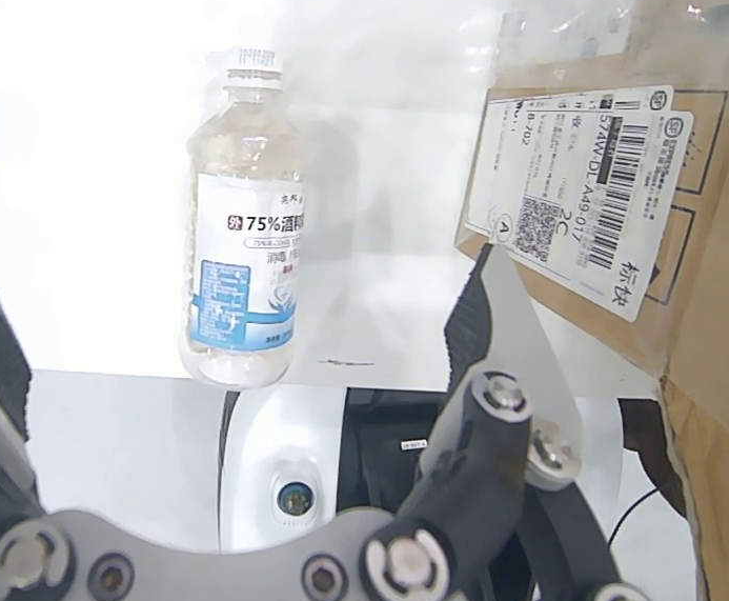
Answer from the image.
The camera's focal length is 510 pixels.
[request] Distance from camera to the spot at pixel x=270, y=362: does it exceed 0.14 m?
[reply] Yes
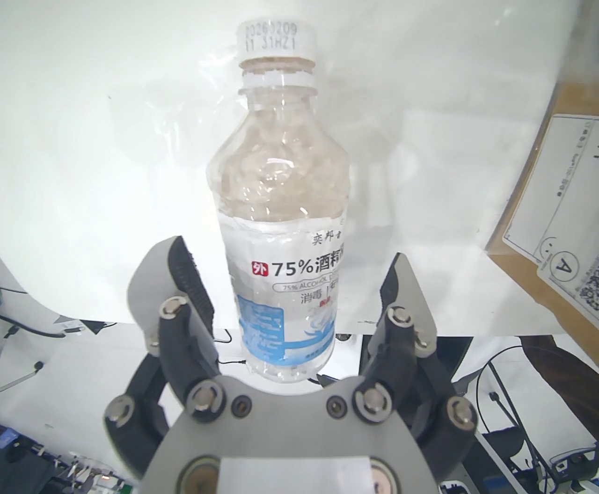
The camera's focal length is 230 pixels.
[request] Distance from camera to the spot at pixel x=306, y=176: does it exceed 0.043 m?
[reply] Yes
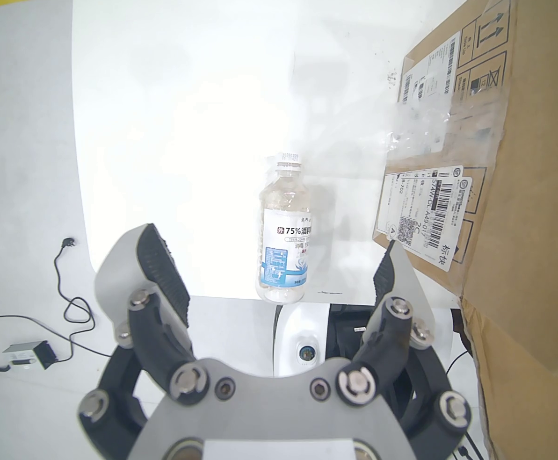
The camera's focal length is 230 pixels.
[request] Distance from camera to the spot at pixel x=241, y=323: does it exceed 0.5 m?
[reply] Yes
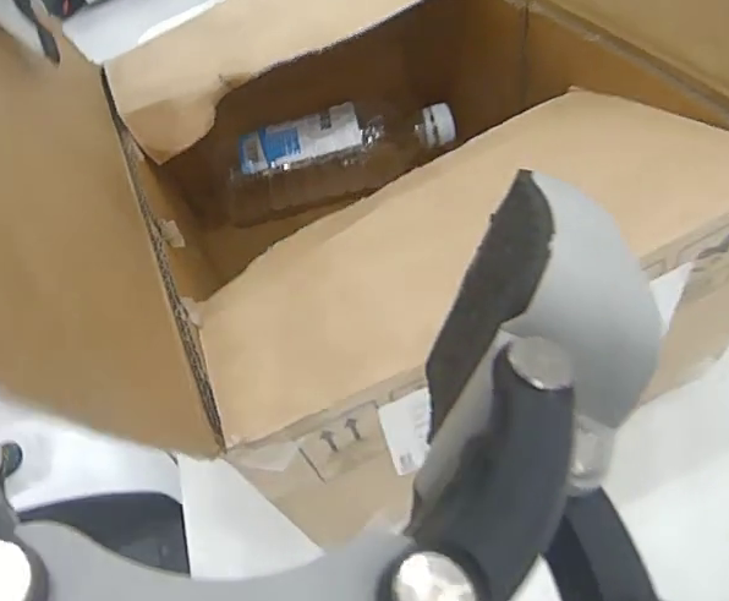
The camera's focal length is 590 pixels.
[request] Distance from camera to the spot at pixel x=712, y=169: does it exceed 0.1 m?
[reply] Yes
